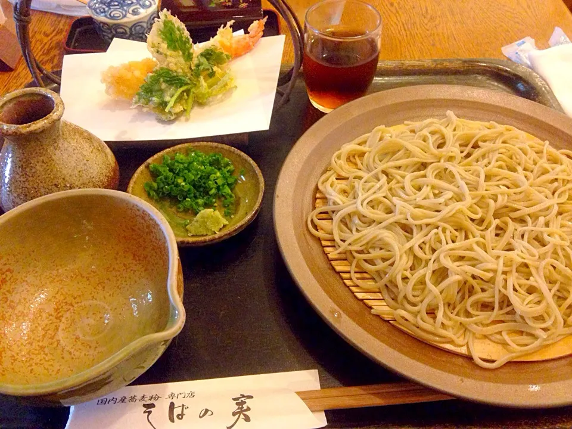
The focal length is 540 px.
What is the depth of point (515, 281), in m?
0.340
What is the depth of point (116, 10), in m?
0.517
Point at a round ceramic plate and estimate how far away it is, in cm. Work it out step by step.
Position in the image: (241, 192)
Edge pixels: (127, 189), (263, 194)
Size in pixels = √((263 − 127)² + (194 − 189)²) = 136 px
Physical size ≈ 9.7 cm
Distance from the camera = focal length × physical size / size in pixels = 540 × 9.7 / 136 = 38.5 cm
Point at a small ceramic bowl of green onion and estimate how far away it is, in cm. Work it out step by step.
Position in the image: (201, 190)
Edge pixels: (131, 179), (261, 200)
Size in pixels = √((261 − 131)² + (200 − 179)²) = 132 px
Physical size ≈ 9.4 cm
Distance from the camera = focal length × physical size / size in pixels = 540 × 9.4 / 132 = 38.5 cm
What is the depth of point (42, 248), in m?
0.330
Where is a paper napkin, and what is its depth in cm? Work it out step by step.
Position in the image: (146, 124)
Edge pixels: (64, 101), (274, 94)
Size in pixels = √((274 − 64)² + (101 − 94)²) = 210 px
Physical size ≈ 17.7 cm
Distance from the camera = focal length × physical size / size in pixels = 540 × 17.7 / 210 = 45.5 cm
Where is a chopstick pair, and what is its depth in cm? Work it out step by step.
Position in the image: (369, 395)
Edge pixels: (302, 399), (452, 397)
Size in pixels = √((452 − 302)² + (399 − 397)²) = 150 px
Physical size ≈ 8.5 cm
Distance from the camera = focal length × physical size / size in pixels = 540 × 8.5 / 150 = 30.6 cm
